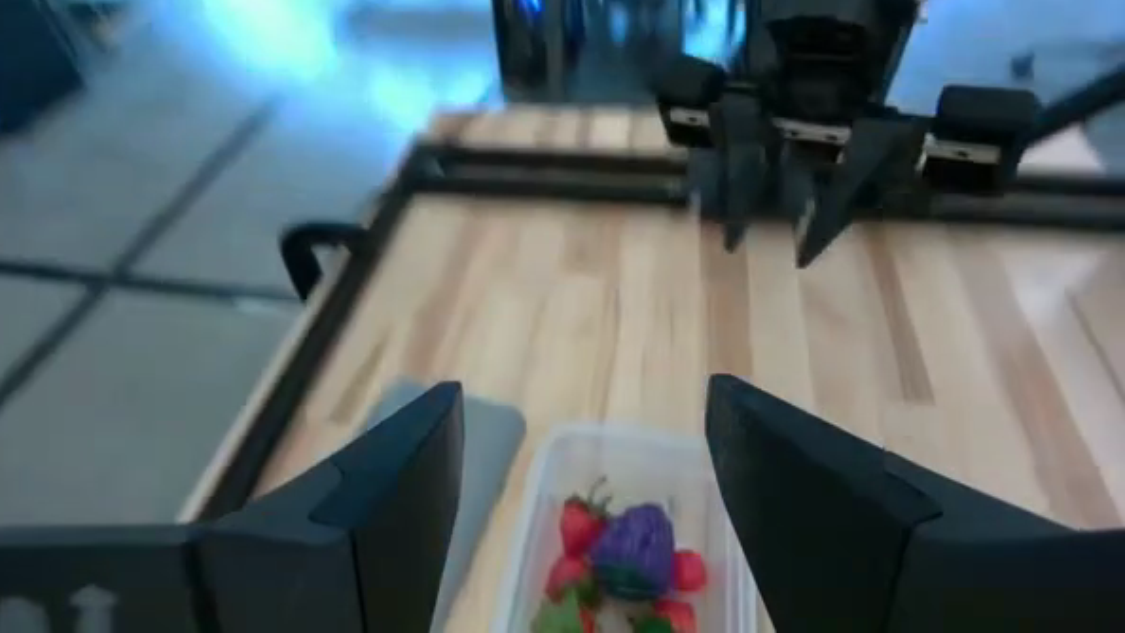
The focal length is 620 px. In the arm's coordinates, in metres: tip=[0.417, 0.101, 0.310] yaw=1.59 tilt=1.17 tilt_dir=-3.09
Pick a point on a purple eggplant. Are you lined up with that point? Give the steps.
Purple eggplant: at (635, 546)
Going straight down, the gripper lands: below the image
Error right in the image ≈ 0.033 m
Error up in the image ≈ 0.093 m
Image right, in the arm's axes = (cos(yaw), sin(yaw)) = (cos(1.59), sin(1.59)) = (-0.019, 1.000)
Image up, in the arm's axes = (-sin(yaw), cos(yaw)) = (-1.000, -0.019)
Move = error right × image right + error up × image up = 0.033 × (-0.019, 1.000) + 0.093 × (-1.000, -0.019) = (-0.094, 0.031) m
New position = tip + move = (0.417, 0.101) + (-0.094, 0.031) = (0.323, 0.132) m
Length of the move = √((-0.094)² + 0.031²) = 0.099 m
Lined up (within 0.02 m)? 0.099 ≥ 0.02, so no
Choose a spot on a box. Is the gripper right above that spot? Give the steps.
Box: at (656, 465)
Going straight down, the gripper lands: below the image
Error right in the image ≈ 0.060 m
Error up in the image ≈ 0.174 m
Image right, in the arm's axes = (cos(yaw), sin(yaw)) = (cos(1.59), sin(1.59)) = (-0.019, 1.000)
Image up, in the arm's axes = (-sin(yaw), cos(yaw)) = (-1.000, -0.019)
Move = error right × image right + error up × image up = 0.060 × (-0.019, 1.000) + 0.174 × (-1.000, -0.019) = (-0.175, 0.057) m
New position = tip + move = (0.417, 0.101) + (-0.175, 0.057) = (0.242, 0.158) m
Length of the move = √((-0.175)² + 0.057²) = 0.184 m
Lined up (within 0.02 m)? 0.184 ≥ 0.02, so no
